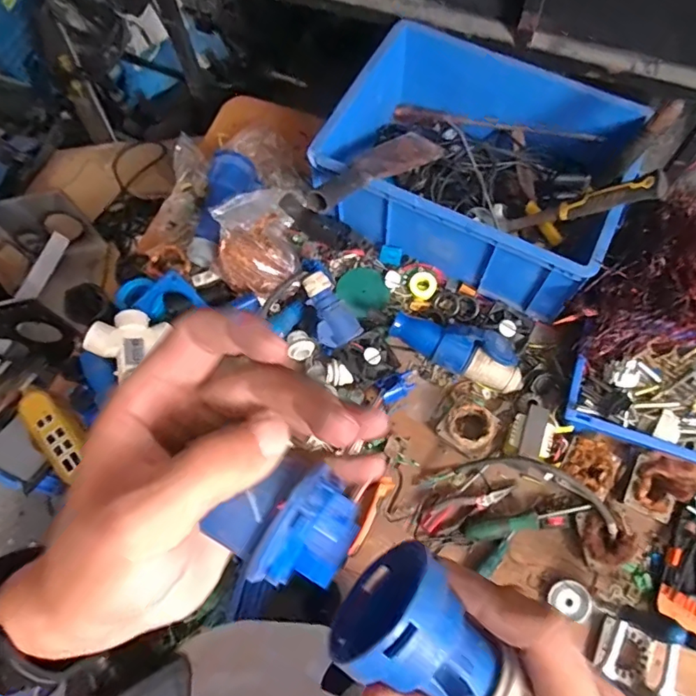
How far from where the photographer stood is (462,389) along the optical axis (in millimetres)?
852

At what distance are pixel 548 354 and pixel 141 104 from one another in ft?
5.121

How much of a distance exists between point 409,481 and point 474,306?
32.5 centimetres

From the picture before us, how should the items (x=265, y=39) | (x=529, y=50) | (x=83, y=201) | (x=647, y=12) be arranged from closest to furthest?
(x=647, y=12) → (x=529, y=50) → (x=83, y=201) → (x=265, y=39)

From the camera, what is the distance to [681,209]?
74.3cm

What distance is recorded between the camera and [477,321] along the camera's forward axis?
2.888ft

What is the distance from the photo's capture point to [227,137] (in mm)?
1086

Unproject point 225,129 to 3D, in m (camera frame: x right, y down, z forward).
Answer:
(-0.249, -0.449, 1.092)

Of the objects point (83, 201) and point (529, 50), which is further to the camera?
point (83, 201)

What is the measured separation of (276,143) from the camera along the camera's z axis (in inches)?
41.60

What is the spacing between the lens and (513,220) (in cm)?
89.6

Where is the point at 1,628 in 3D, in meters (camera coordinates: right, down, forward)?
(-0.131, 0.107, 0.197)

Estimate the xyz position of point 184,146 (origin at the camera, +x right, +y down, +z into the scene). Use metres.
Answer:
(-0.316, -0.391, 1.035)

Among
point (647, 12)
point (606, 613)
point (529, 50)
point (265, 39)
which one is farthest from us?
point (265, 39)

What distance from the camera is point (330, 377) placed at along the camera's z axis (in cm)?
83.8

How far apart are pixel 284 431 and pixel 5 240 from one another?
1439mm

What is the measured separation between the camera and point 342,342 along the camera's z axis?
0.818m

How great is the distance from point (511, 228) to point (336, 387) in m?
0.424

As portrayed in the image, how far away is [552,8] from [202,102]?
1069 millimetres

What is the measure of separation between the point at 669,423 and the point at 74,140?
1620mm

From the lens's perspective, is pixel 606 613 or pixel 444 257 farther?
pixel 444 257

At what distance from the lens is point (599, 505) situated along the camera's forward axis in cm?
73.0
